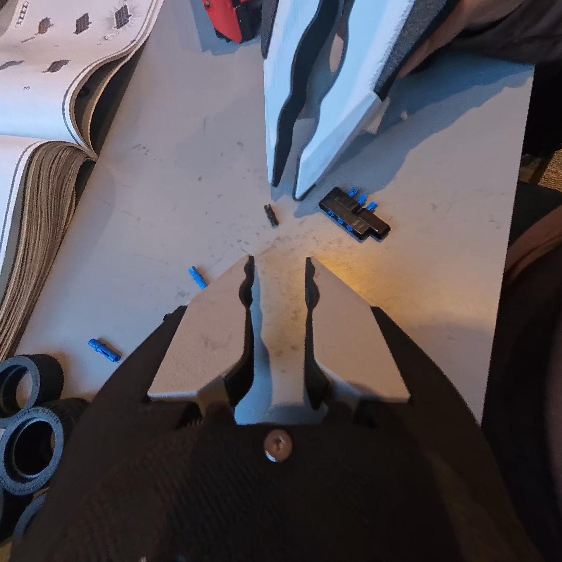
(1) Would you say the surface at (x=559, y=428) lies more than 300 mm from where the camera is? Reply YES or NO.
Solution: NO
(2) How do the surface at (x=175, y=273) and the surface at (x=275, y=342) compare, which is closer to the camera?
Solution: That's the surface at (x=275, y=342).
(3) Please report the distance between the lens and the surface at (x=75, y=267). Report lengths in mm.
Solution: The surface at (x=75, y=267) sits about 181 mm away.
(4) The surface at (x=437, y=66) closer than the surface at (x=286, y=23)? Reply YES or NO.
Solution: NO
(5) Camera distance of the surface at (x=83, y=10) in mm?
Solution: 269 mm.
